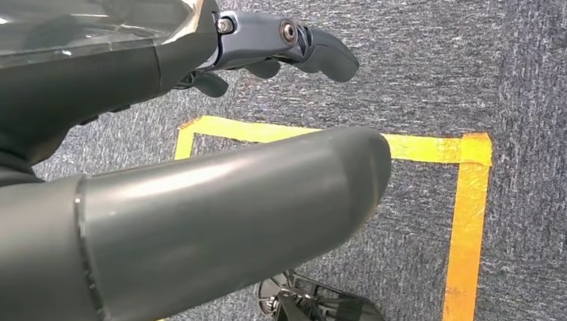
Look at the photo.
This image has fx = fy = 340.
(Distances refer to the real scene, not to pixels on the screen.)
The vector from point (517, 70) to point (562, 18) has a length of seven centimetres.
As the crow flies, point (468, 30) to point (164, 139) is forty-eight centimetres.
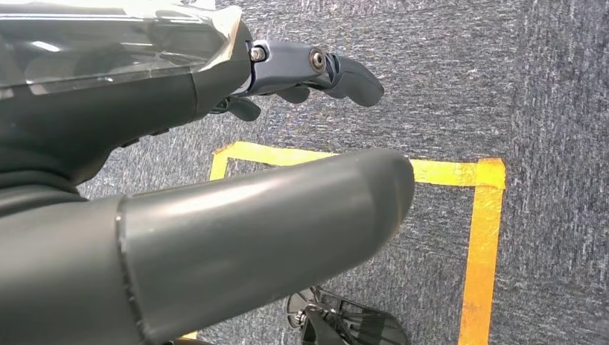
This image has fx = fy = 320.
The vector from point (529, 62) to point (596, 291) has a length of twenty-nine centimetres.
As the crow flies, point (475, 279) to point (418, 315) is nine centimetres.
